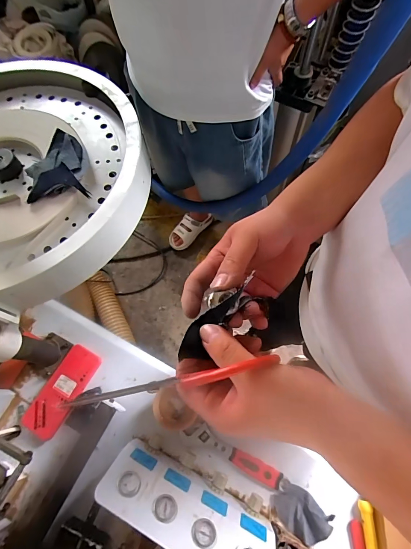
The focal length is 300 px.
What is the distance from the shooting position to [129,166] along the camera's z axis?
2.035 ft

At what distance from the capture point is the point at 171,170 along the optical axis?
105.1cm

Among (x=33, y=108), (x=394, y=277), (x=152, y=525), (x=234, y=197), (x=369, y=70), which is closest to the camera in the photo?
(x=394, y=277)

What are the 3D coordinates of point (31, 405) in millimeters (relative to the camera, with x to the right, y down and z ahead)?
(-461, 346, 792)

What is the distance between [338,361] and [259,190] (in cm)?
62.3

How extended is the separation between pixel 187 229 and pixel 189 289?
1.233m

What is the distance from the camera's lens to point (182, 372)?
0.272m

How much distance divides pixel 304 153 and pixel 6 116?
72.6 cm

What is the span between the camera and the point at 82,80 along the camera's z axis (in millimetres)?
728

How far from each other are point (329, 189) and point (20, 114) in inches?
30.10

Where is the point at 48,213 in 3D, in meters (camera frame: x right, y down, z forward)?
(-0.325, -0.125, 0.621)

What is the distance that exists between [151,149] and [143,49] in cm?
42.5

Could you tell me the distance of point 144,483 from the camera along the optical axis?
623mm

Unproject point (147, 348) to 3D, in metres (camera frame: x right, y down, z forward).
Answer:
(-0.264, 0.333, 1.356)

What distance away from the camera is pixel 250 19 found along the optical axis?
2.037 ft

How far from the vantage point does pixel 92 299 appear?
136.0 centimetres

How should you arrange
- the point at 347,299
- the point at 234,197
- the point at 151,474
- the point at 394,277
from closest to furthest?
the point at 394,277, the point at 347,299, the point at 151,474, the point at 234,197

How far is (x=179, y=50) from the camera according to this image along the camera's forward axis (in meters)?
0.542

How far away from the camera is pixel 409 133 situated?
0.249 m

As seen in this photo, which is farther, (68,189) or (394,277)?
(68,189)

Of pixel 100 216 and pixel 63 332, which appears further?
pixel 63 332

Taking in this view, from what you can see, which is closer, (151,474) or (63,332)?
(151,474)

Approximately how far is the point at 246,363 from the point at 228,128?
0.640 m
